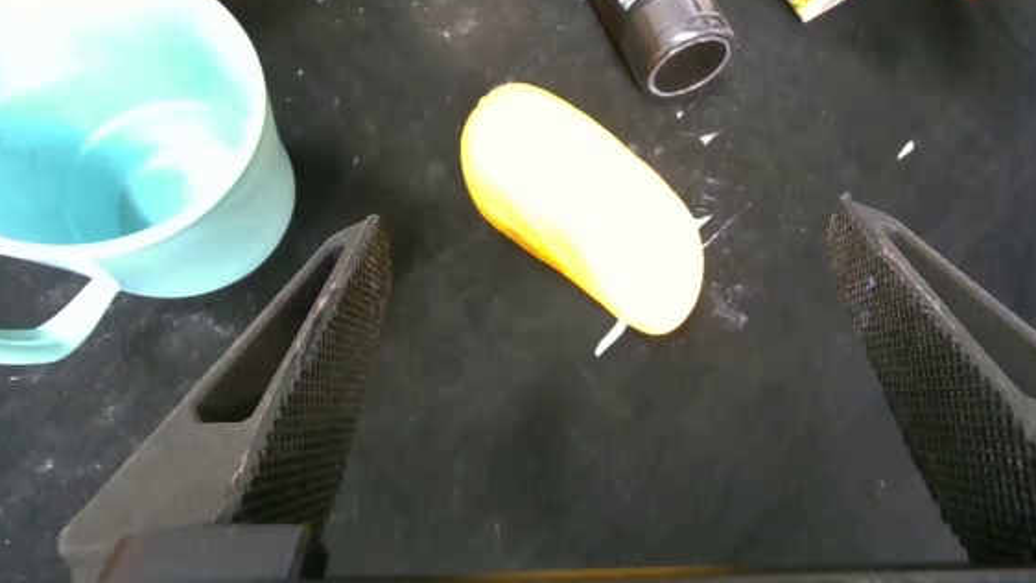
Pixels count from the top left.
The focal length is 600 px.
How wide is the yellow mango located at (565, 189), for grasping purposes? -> Approx. 55 mm.
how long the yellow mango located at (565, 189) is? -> Approx. 115 mm.
